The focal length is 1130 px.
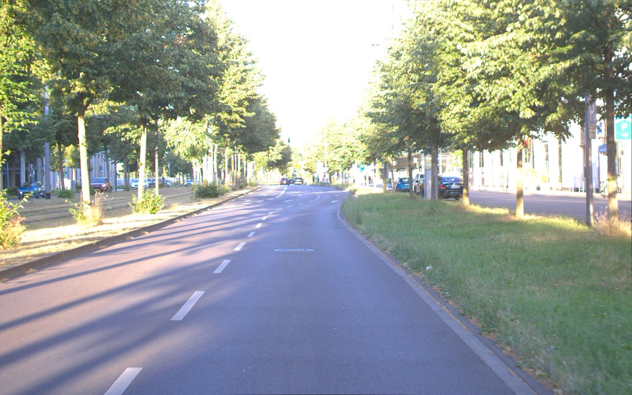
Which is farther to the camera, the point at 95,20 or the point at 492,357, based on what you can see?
the point at 95,20

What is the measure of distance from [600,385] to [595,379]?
1.48 ft

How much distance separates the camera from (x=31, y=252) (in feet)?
70.6

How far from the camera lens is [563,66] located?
22015mm

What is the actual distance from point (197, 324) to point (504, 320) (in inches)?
135

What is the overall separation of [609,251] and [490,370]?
10829 mm

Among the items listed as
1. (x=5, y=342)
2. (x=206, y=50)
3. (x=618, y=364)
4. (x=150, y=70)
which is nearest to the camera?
(x=618, y=364)

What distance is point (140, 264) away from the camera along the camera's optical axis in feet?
67.9

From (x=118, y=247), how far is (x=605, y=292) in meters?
14.3

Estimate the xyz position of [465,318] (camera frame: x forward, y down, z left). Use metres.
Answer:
(12.61, 1.39, -1.69)

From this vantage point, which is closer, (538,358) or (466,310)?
(538,358)

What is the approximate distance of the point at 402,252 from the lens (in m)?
22.3

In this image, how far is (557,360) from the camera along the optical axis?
29.8ft

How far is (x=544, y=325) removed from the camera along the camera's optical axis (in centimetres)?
1096

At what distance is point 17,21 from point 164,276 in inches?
278

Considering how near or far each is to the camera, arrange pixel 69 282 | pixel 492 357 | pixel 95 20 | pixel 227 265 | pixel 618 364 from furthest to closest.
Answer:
pixel 95 20 > pixel 227 265 > pixel 69 282 > pixel 492 357 > pixel 618 364

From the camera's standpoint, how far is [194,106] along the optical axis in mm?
40051

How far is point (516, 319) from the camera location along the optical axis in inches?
460

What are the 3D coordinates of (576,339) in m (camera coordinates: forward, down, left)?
(9.89, 1.27, -2.30)

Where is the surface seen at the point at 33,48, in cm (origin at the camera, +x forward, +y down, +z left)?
(2248, -287, 559)

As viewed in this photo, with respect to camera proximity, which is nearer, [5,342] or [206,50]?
[5,342]

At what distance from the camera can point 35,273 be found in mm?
18079

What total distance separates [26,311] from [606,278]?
7.77 meters
